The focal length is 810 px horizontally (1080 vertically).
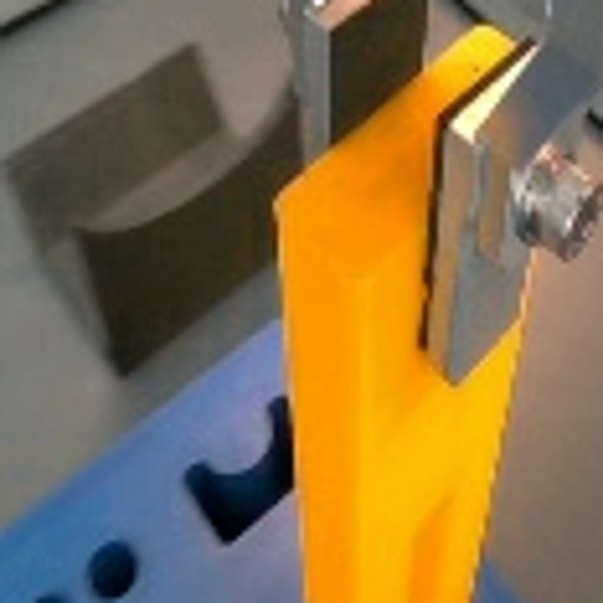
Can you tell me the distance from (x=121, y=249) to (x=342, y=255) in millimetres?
258

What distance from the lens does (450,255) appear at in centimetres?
11.7

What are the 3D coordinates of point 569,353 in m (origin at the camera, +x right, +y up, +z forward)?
(0.133, -0.019, 0.393)

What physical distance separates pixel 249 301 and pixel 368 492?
27.5cm

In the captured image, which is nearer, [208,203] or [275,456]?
[275,456]

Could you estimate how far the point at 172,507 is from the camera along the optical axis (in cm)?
30.3

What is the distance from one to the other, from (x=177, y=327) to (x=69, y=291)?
2.43 inches

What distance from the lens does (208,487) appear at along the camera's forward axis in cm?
31.8

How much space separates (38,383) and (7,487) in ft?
0.147

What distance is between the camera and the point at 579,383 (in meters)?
0.383

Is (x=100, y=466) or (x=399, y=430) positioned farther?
(x=100, y=466)

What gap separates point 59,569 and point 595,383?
25.1 centimetres

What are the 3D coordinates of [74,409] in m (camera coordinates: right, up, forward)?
(-0.108, -0.040, 0.392)

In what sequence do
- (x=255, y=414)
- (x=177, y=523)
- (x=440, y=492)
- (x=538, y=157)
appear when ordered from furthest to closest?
(x=255, y=414)
(x=177, y=523)
(x=440, y=492)
(x=538, y=157)

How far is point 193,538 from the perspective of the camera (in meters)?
0.296

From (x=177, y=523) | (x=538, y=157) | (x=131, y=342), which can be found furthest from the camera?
(x=131, y=342)

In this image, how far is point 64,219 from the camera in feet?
1.456

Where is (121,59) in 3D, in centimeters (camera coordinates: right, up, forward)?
(-11.2, 11.2, 53.2)

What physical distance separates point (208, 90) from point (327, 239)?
0.365m

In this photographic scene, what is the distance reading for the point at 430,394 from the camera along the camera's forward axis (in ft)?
0.498

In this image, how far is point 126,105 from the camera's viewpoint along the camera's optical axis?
0.456m

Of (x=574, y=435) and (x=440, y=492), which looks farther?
(x=574, y=435)

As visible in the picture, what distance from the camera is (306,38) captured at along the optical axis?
0.427 ft
